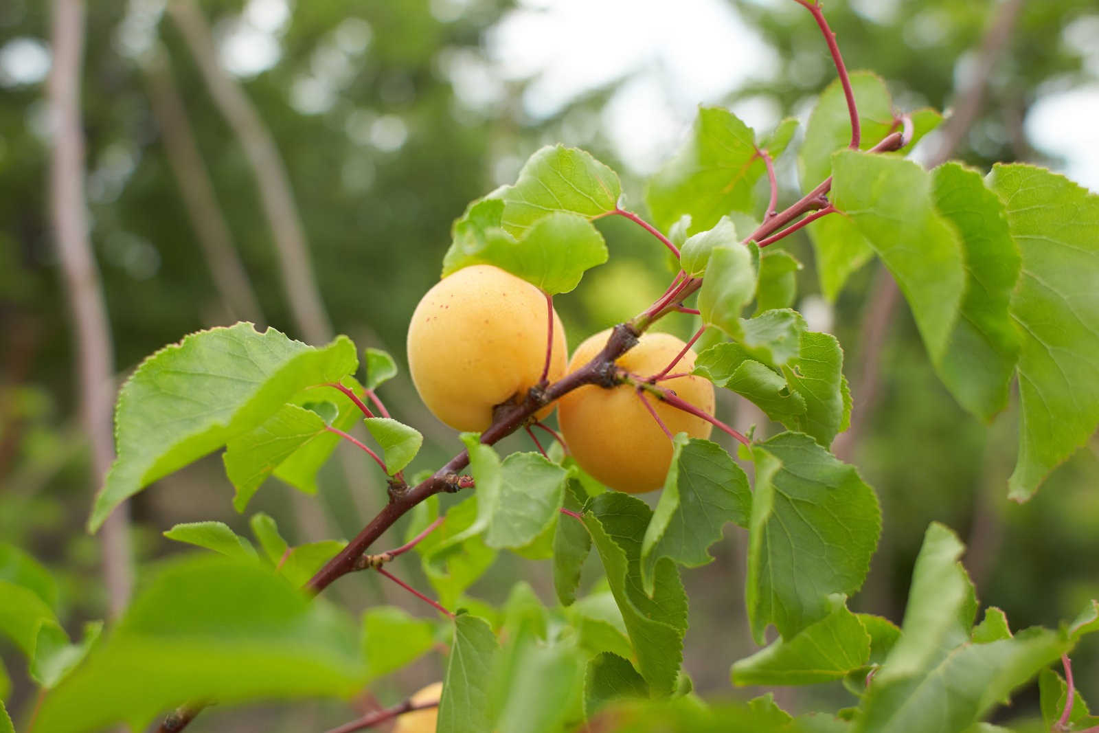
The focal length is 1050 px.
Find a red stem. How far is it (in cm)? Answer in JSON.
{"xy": [549, 341], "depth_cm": 28.5}
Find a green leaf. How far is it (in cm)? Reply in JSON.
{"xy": [207, 400], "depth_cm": 24.6}
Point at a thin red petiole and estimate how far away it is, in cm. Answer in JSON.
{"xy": [703, 415], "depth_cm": 27.1}
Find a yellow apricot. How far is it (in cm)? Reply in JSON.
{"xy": [481, 344], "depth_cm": 28.0}
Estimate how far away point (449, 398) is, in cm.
28.8
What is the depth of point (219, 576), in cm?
17.4
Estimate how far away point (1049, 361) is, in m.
0.260
